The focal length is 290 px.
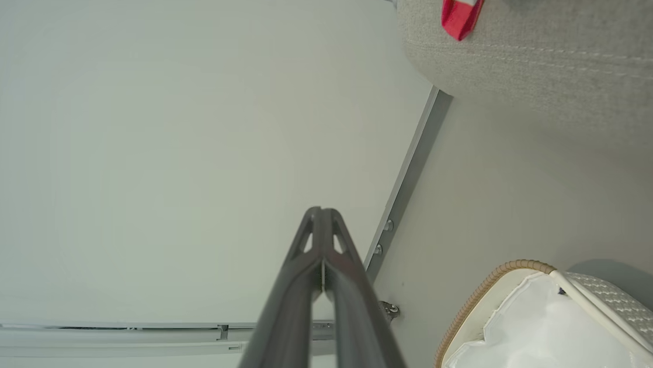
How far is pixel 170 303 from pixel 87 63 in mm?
655

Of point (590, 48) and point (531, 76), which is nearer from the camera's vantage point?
point (590, 48)

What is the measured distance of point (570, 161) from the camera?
0.453 m

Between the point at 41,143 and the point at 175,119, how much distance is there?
0.273 meters

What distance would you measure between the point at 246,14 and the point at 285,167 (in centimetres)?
32.2

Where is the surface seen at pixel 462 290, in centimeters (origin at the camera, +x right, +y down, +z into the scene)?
(29.0, 22.7, 61.6)

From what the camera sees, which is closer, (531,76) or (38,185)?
(531,76)

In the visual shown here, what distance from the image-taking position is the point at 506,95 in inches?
9.33

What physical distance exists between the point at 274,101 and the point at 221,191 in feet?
0.820

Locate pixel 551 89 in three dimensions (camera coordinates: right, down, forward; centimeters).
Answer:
(14.3, -6.0, 18.8)

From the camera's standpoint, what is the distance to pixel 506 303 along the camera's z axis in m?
0.408

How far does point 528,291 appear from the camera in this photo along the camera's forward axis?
39.0 centimetres

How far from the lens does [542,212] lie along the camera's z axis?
0.481 meters

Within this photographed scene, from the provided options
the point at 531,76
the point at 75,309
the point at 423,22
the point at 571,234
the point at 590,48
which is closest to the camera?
the point at 590,48

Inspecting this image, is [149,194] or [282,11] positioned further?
[149,194]

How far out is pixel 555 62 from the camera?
0.173m

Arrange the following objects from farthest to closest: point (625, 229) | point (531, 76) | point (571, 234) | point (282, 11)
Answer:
point (282, 11) → point (571, 234) → point (625, 229) → point (531, 76)

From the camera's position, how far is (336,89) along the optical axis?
63.4 centimetres

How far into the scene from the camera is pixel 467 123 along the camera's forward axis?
67.1 centimetres

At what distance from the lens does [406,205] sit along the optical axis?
86.1 centimetres

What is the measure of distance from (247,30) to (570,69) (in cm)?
53.0

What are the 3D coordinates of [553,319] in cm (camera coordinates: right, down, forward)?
(31.3, 18.6, 39.4)

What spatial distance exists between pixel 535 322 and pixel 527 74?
380 millimetres
